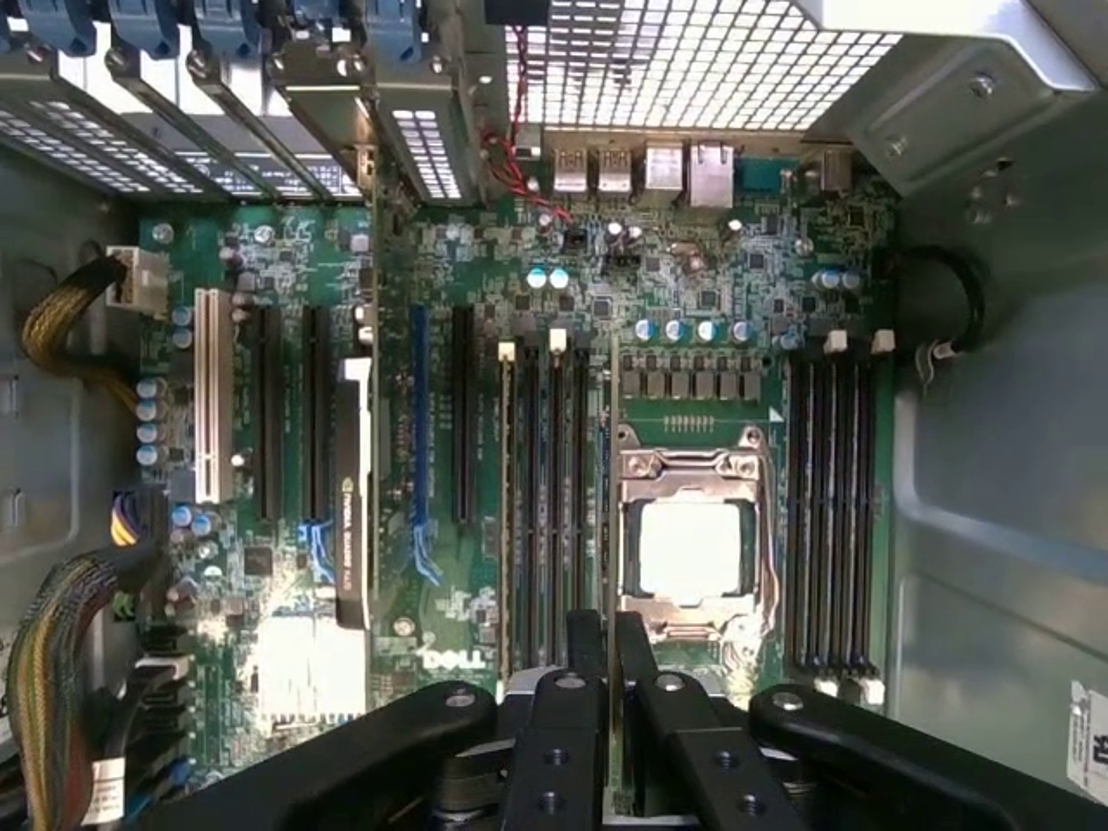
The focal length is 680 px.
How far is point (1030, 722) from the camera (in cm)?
21.6
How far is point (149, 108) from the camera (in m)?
0.194
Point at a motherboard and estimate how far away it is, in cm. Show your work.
Location: (437, 431)
Opposite edges: (168, 496), (891, 437)
Size in pixels = sqrt((891 - 168)**2 + (496 - 437)**2) = 725 px
Actual size ~ 30.8 cm
Distance = focal length * actual size / size in pixels = 680 * 30.8 / 725 = 28.9 cm
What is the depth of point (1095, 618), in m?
0.192
